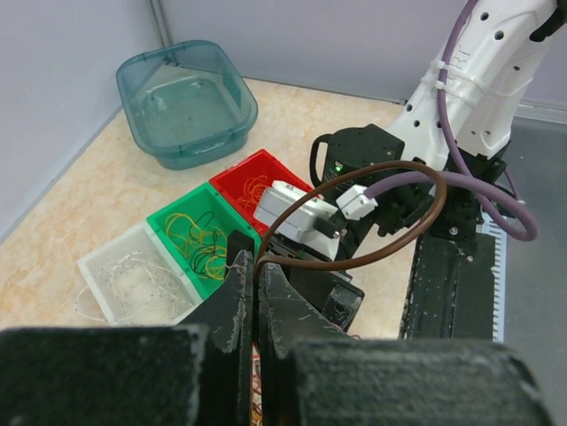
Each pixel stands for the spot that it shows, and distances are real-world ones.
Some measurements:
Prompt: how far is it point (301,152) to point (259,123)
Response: 12.8 cm

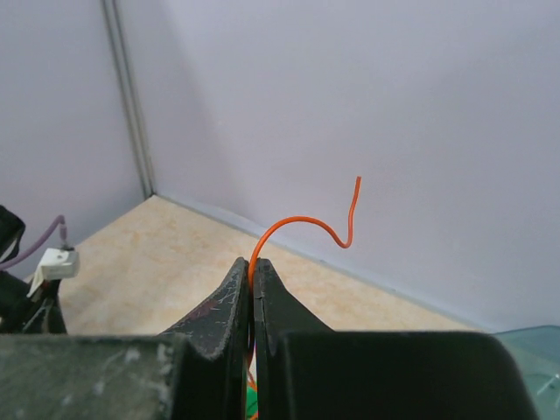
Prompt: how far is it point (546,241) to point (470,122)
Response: 22.7 cm

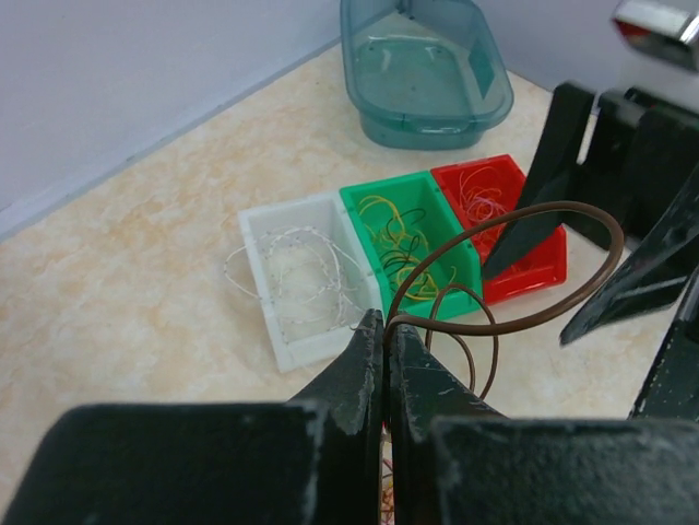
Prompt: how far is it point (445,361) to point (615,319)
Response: 29.2 cm

